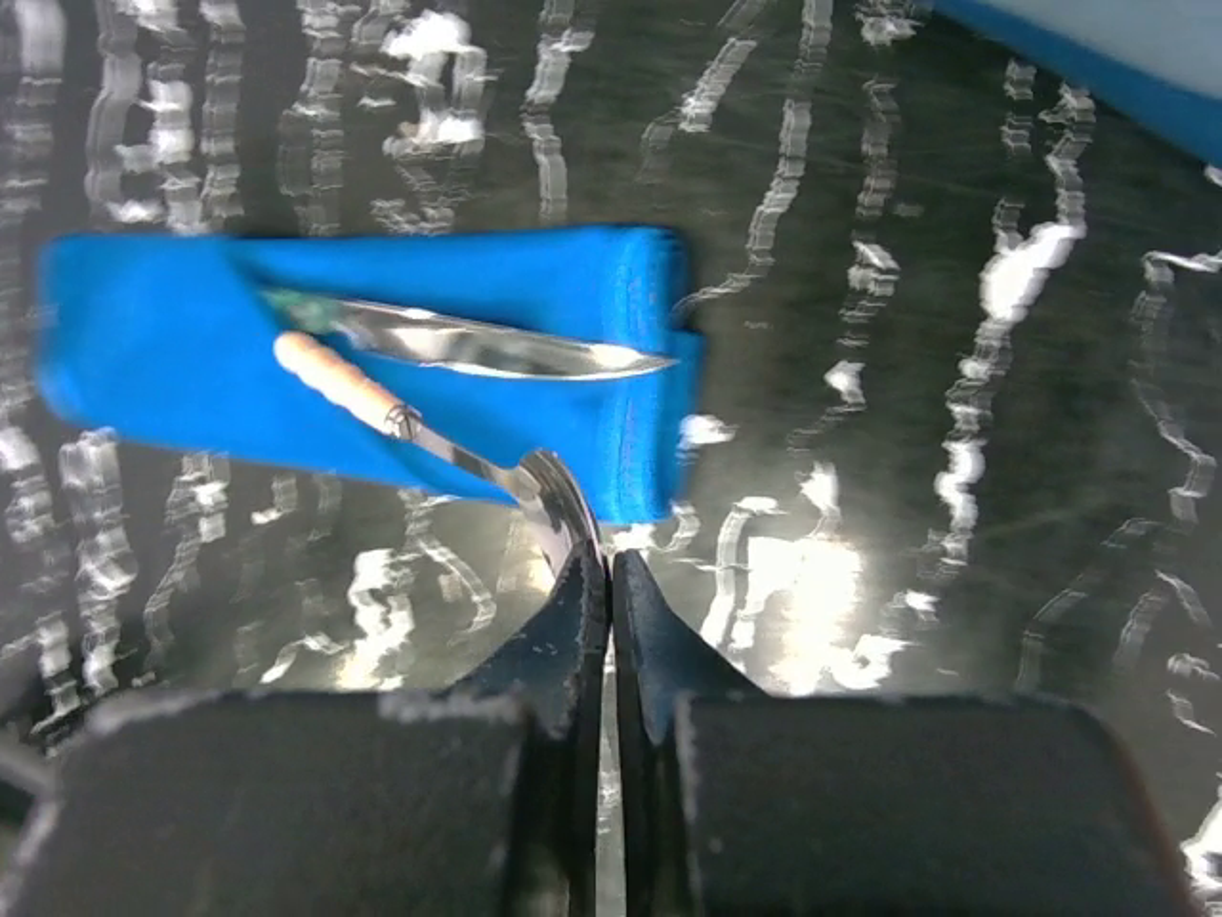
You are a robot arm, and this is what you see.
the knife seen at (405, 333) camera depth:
9.7 in
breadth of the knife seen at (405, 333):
0.7 in
